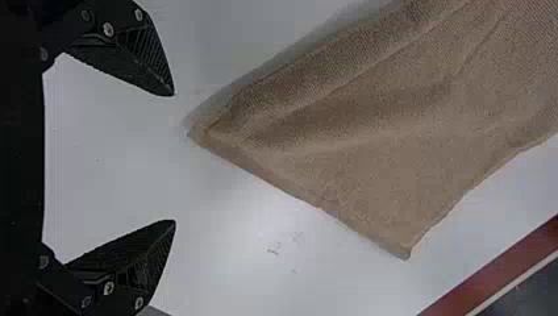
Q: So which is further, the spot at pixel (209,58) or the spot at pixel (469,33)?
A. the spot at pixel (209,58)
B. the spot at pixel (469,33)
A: B
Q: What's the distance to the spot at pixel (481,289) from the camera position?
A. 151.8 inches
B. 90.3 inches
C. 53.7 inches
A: B
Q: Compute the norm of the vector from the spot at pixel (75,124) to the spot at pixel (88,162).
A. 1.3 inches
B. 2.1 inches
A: A
